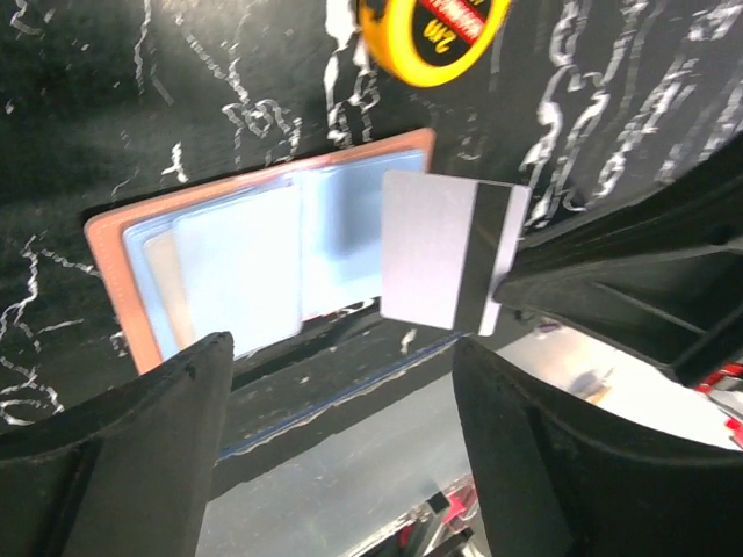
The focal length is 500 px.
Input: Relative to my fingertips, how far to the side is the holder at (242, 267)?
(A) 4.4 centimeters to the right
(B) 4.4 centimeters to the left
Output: B
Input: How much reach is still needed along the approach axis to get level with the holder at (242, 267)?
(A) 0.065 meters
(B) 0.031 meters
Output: A
